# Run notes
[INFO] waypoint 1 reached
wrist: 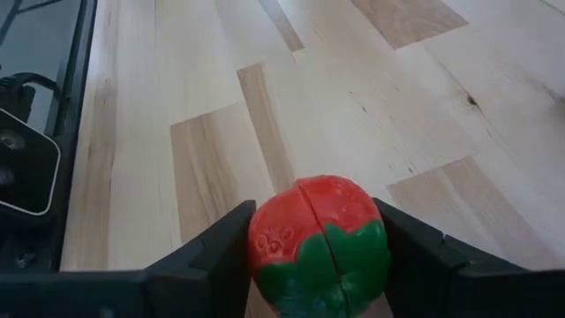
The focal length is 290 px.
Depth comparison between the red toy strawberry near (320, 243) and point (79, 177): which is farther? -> It would be point (79, 177).
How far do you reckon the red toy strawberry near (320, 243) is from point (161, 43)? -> 187 mm
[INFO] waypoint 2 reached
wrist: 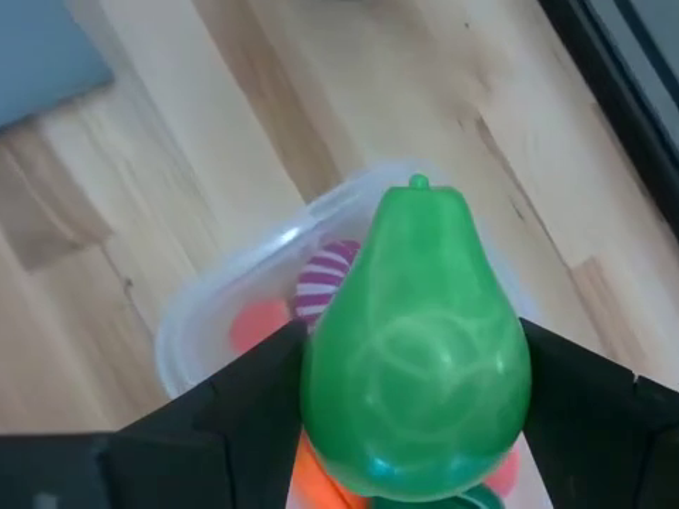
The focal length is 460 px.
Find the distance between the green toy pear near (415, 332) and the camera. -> 76 mm, roughly.
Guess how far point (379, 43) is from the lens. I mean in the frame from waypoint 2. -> Approximately 284 mm.
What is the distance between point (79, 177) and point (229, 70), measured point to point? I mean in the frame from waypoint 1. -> Close to 99 mm.
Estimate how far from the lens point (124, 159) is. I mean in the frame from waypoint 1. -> It's about 149 mm away.
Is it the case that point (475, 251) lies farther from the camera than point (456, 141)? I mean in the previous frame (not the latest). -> No.
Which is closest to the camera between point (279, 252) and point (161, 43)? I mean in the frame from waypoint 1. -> Pretty sure it's point (279, 252).
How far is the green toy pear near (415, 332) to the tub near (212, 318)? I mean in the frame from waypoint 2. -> Close to 172 mm.
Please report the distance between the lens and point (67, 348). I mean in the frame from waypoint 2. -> Maybe 212 mm.
